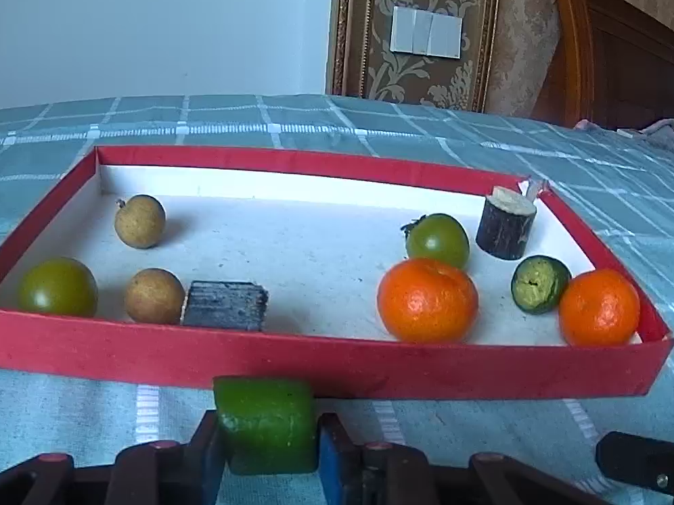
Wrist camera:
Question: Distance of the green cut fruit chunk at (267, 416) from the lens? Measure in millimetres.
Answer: 136 millimetres

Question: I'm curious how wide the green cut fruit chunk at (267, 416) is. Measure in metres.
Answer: 0.026 metres

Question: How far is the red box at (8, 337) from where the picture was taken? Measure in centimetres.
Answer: 17.7 centimetres

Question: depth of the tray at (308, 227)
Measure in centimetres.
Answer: 30.6 centimetres

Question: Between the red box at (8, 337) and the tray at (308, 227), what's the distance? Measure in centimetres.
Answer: 18.9 centimetres

